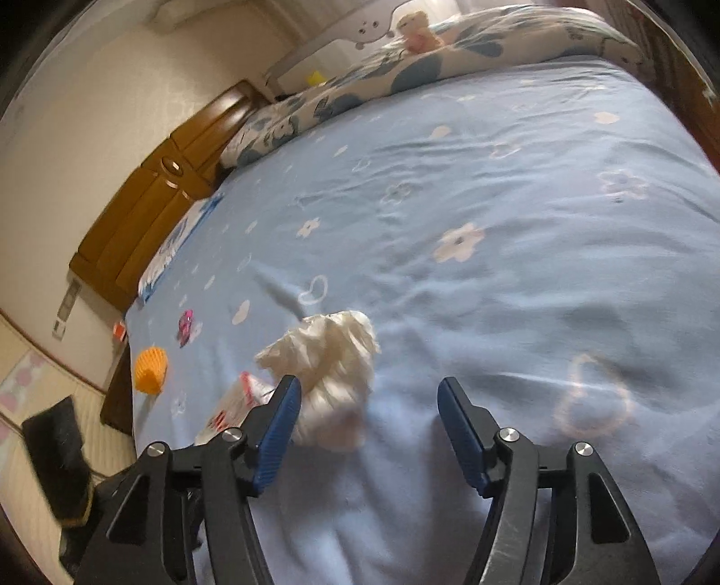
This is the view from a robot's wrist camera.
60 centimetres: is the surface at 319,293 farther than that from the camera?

No.

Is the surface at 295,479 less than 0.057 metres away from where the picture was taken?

No.

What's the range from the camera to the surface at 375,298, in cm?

Approx. 20.9 centimetres.

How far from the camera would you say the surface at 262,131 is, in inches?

Approx. 47.9 inches.

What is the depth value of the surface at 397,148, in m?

Approx. 0.362 metres.

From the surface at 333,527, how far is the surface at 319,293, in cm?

Approx. 19.5 centimetres.

